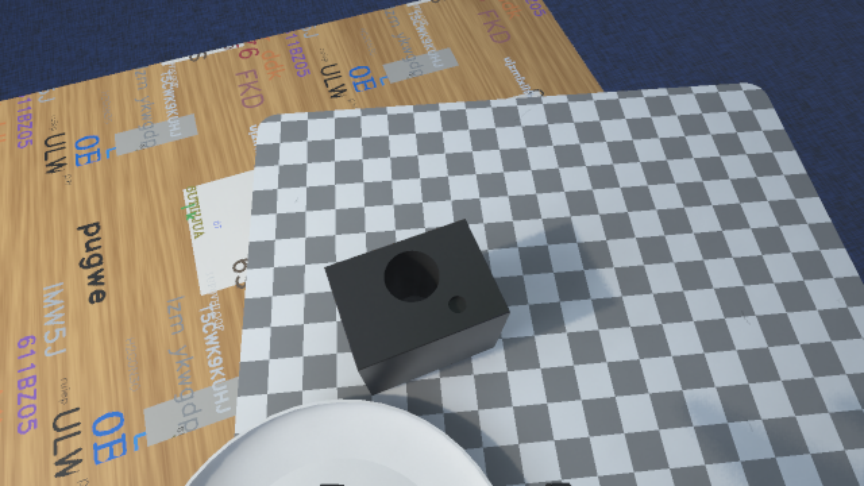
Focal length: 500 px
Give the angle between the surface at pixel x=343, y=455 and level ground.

Around 10°

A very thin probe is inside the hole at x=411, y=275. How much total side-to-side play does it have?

Around 26 millimetres

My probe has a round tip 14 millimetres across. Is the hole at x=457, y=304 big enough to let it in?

No

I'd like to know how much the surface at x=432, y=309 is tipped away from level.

Around 0°

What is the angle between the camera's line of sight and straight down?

Around 26°

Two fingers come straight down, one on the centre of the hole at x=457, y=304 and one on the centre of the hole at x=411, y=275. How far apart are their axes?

Around 25 millimetres

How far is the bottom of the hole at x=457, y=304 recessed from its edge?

Around 3 millimetres

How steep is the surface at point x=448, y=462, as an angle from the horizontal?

Around 27°

